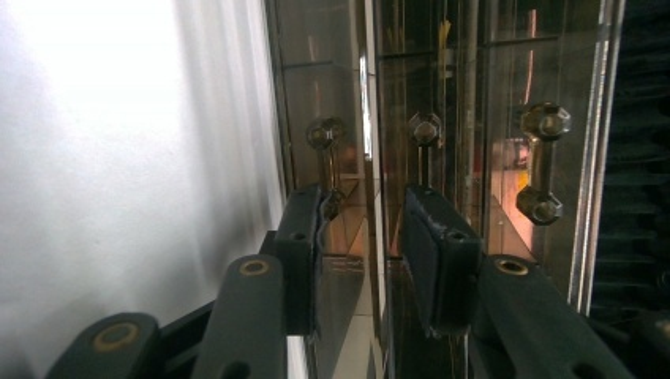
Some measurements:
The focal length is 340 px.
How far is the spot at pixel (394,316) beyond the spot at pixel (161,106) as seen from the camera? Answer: By about 5.1 centimeters.
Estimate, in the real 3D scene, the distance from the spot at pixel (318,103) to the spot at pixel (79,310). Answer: Best guess: 7.4 centimeters.
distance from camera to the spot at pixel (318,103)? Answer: Roughly 9.9 centimeters from the viewpoint.
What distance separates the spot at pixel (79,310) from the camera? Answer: Depth: 4.7 centimeters.
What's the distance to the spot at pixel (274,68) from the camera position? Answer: Its depth is about 10.0 centimeters.
